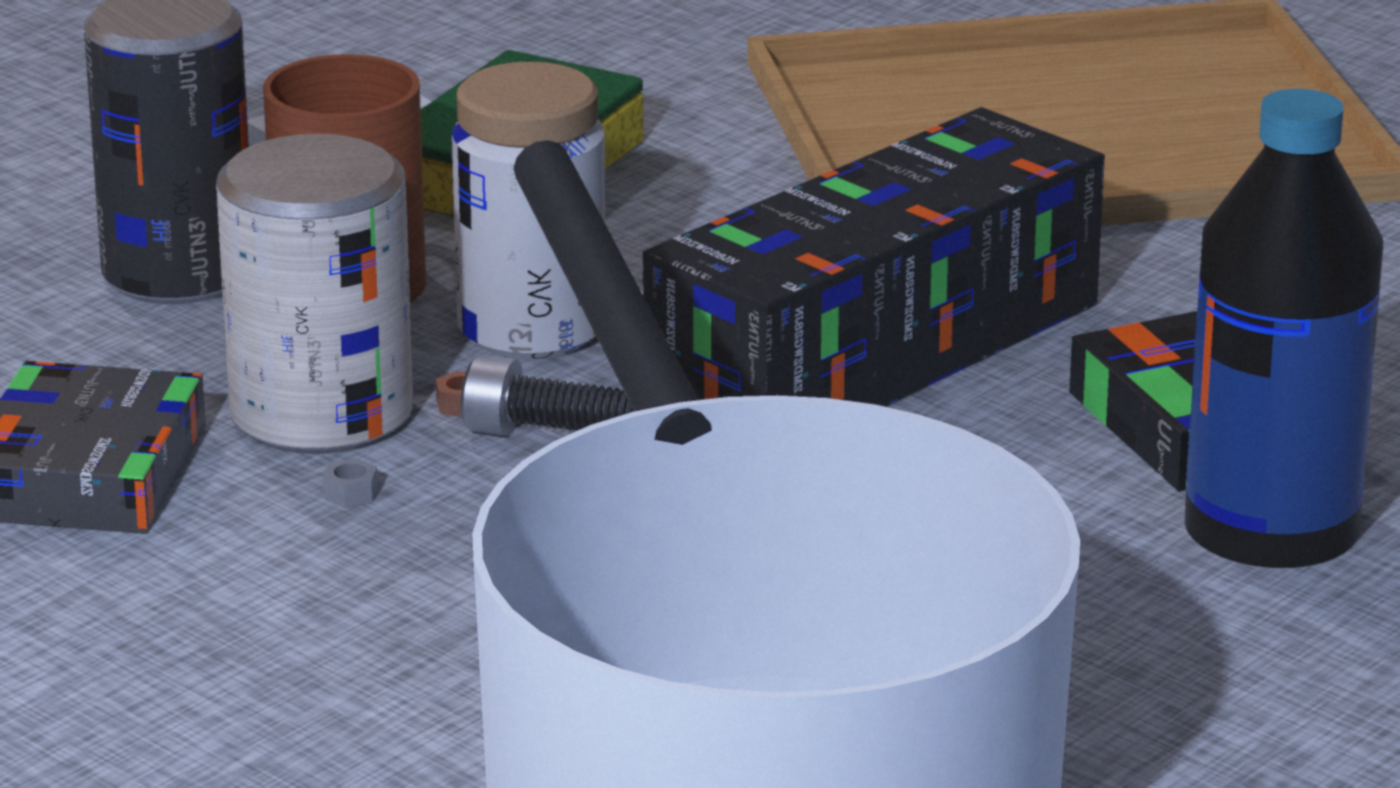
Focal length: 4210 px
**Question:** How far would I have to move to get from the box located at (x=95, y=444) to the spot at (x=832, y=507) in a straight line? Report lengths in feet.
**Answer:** 1.0 ft

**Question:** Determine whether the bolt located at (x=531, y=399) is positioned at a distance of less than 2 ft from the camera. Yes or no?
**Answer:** No

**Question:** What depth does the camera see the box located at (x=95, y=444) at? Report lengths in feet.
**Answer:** 5.3 ft

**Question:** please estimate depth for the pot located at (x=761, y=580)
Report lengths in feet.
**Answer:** 4.9 ft

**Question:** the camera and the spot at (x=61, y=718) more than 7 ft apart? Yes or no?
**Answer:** No

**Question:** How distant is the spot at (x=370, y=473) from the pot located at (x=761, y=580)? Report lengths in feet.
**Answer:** 0.7 ft

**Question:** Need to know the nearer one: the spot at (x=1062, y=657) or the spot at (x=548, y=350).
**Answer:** The spot at (x=1062, y=657)

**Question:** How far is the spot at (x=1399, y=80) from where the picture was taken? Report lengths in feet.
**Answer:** 6.6 ft

